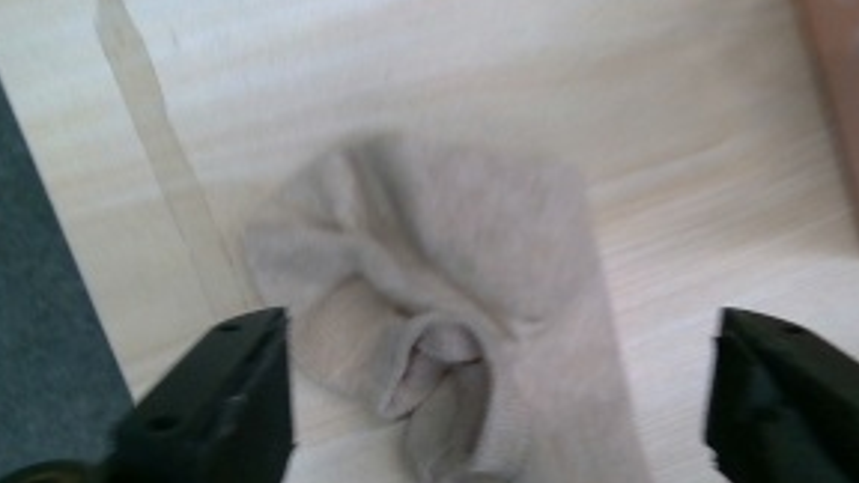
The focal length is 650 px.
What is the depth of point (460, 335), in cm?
16.0
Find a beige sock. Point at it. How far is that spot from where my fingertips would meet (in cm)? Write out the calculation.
Where the fingertips would meet: pixel (502, 362), depth ≈ 11.4 cm
Beige sock: pixel (422, 251), depth ≈ 16.8 cm
Ahead = object depth - fingertip depth = 16.8 - 11.4 = 5.4 cm
Right of the fingertips ≈ -1.6 cm
Down from the fingertips ≈ -2.5 cm
Total distance = √(ahead² + right² + down²) = √(5.4² + (-1.6)² + (-2.5)²) = 6.2 cm
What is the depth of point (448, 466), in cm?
17.5
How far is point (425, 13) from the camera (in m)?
0.169
